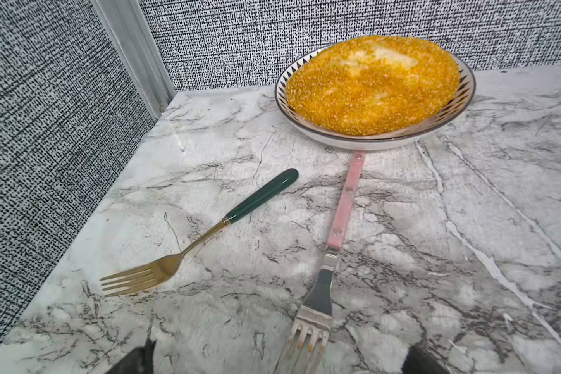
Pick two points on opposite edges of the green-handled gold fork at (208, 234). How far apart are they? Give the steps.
Actual size ~ 15.8 cm
Opposite edges: (106, 295), (270, 199)
Size in pixels = sqrt((270 - 106)**2 + (295 - 199)**2) = 190 px
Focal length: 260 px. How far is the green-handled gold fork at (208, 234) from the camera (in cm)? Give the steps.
Depth = focal length * actual size / size in pixels = 260 * 15.8 / 190 = 21.6 cm
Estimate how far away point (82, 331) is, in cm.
19.6
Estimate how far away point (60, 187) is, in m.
0.307
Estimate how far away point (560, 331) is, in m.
0.154
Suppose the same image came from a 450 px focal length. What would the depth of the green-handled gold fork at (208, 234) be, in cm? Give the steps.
Depth = focal length * actual size / size in pixels = 450 * 15.8 / 190 = 37.4 cm
